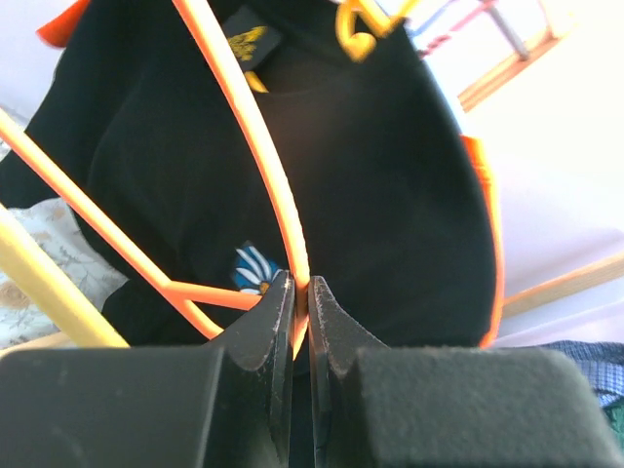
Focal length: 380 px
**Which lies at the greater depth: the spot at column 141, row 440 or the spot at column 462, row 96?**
The spot at column 462, row 96

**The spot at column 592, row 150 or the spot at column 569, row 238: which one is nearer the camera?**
The spot at column 592, row 150

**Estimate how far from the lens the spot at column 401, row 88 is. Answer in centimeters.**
21.0 cm

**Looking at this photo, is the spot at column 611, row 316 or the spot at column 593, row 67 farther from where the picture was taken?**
The spot at column 611, row 316

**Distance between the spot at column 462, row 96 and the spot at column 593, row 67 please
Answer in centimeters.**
23.4 cm

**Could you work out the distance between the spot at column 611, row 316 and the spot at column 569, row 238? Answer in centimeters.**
21.8 cm

